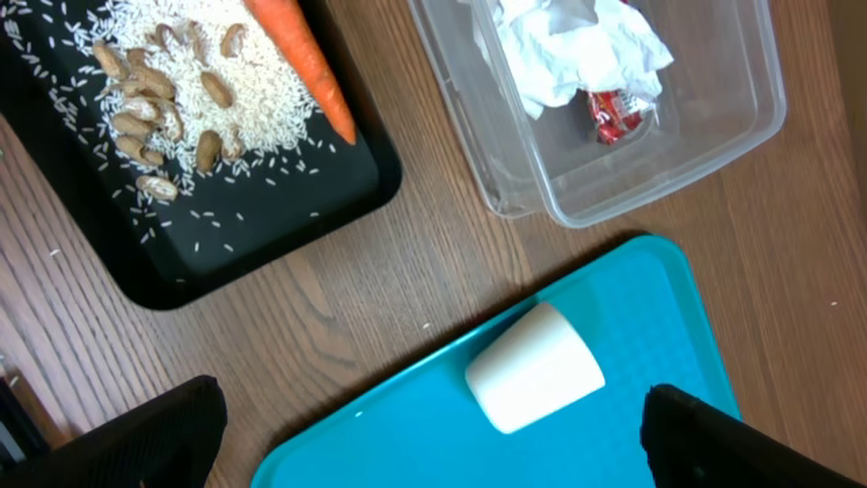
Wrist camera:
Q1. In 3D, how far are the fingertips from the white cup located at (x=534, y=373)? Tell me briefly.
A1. The white cup located at (x=534, y=373) sits 245 millimeters from the gripper's fingertips.

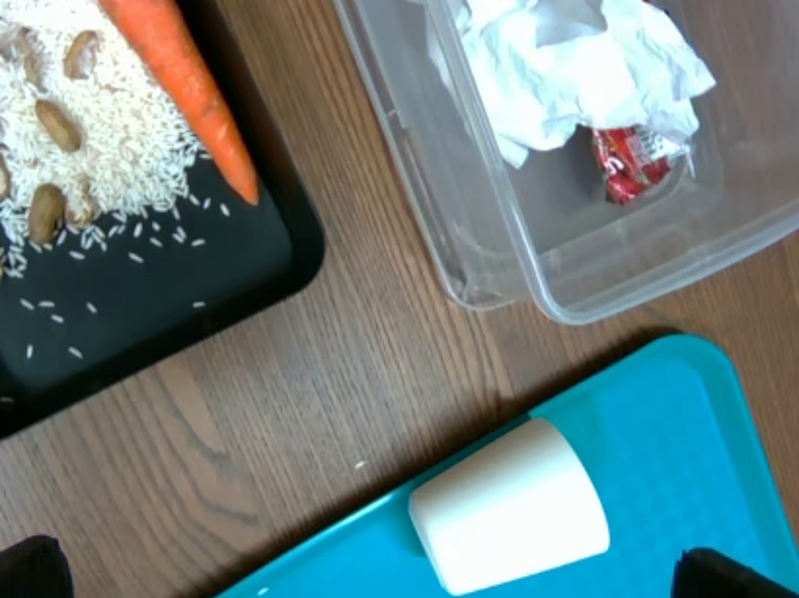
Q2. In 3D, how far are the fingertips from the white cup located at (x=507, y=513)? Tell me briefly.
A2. The white cup located at (x=507, y=513) sits 240 millimeters from the gripper's fingertips.

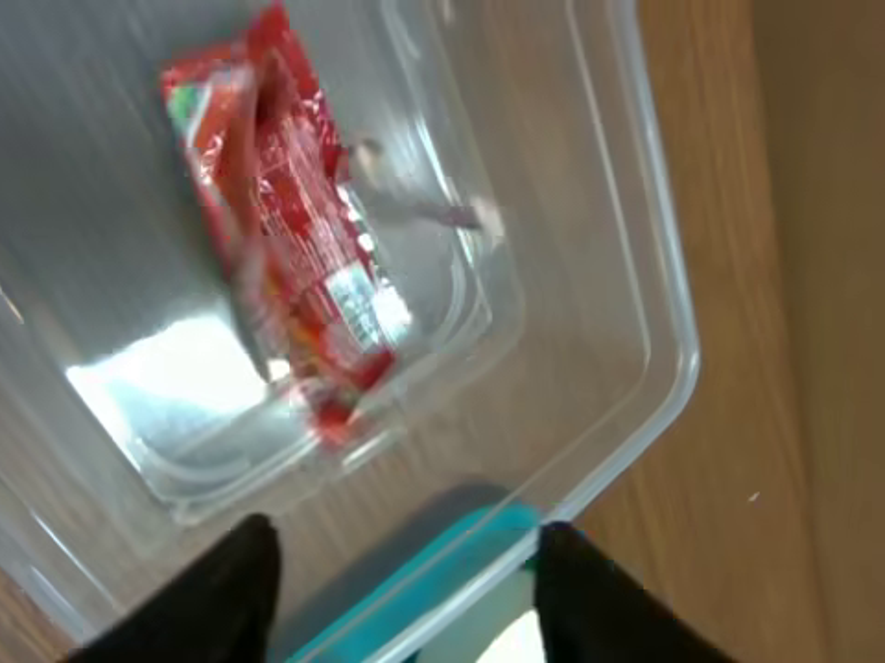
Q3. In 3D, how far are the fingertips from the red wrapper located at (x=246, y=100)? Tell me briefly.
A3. The red wrapper located at (x=246, y=100) sits 154 millimeters from the gripper's fingertips.

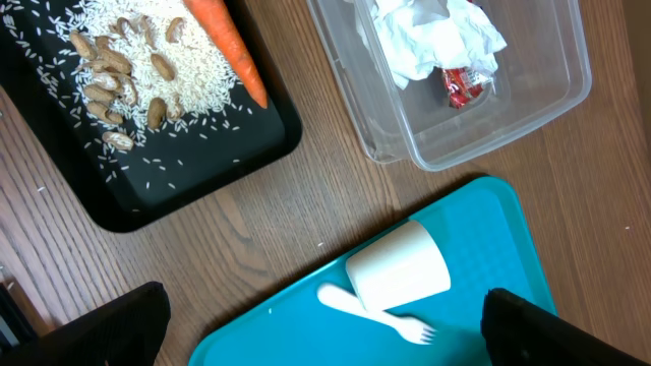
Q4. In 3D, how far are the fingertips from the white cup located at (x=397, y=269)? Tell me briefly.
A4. The white cup located at (x=397, y=269) sits 239 millimeters from the gripper's fingertips.

